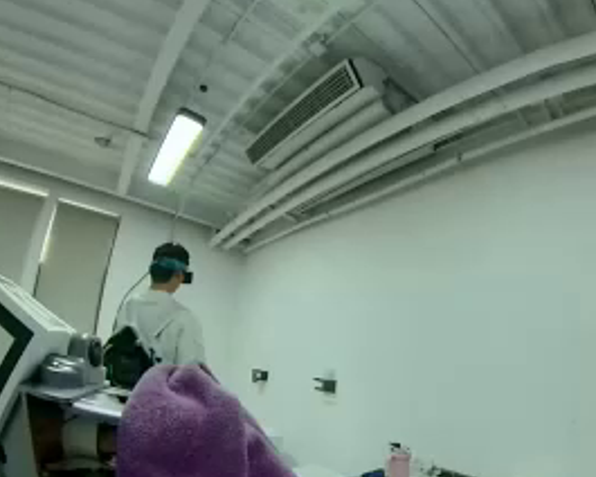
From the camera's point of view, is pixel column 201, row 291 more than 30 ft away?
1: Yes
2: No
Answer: 2
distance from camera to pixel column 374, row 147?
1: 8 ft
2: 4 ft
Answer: 1
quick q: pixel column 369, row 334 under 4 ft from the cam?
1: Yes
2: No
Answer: 2
